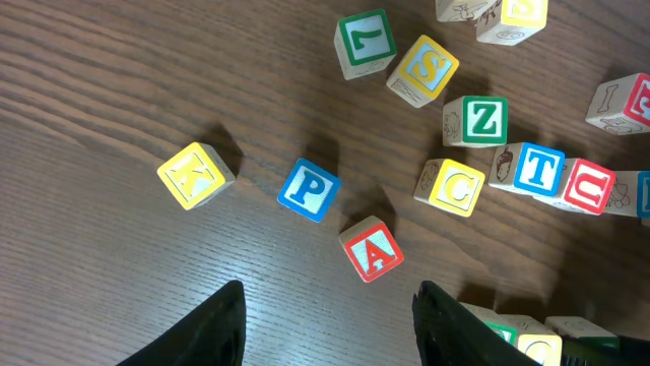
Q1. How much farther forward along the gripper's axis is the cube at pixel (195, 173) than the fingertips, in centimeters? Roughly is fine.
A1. 11 cm

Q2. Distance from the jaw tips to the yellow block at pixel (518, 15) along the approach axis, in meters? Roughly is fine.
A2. 0.16 m

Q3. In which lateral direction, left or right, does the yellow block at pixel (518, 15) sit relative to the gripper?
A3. right

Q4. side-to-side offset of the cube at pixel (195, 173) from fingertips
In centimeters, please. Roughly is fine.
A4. left: 8 cm

